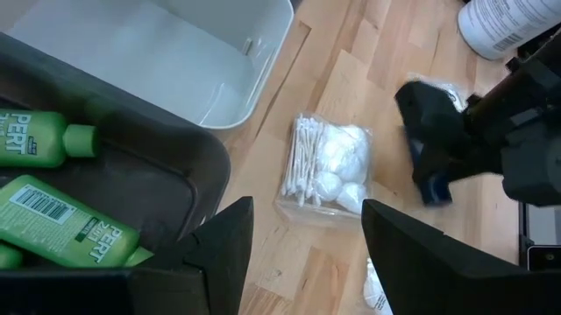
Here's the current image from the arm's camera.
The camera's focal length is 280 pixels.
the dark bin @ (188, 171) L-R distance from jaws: 3.3 in to the left
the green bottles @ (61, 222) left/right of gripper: left
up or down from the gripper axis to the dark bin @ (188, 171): down
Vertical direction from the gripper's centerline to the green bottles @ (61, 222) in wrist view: down
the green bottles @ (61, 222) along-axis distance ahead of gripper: 1.8 in
